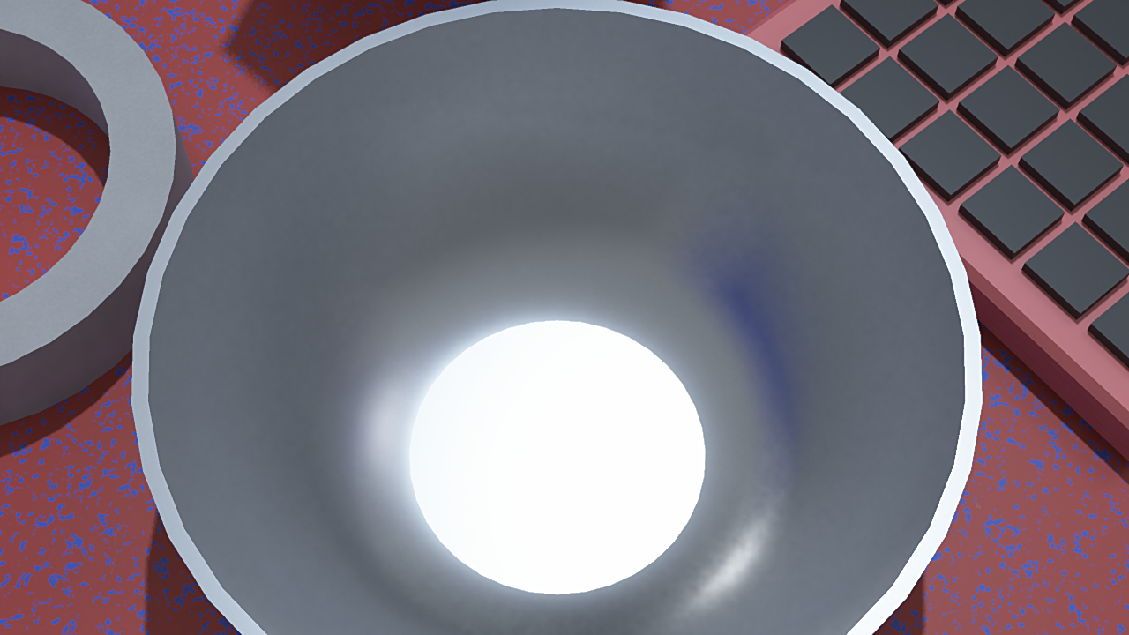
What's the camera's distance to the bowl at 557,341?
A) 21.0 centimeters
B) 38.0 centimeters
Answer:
B)
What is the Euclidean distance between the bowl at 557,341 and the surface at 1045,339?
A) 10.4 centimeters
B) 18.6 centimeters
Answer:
A)
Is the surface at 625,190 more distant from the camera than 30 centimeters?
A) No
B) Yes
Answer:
B)
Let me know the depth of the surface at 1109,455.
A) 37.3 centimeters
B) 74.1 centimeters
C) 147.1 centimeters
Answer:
A)
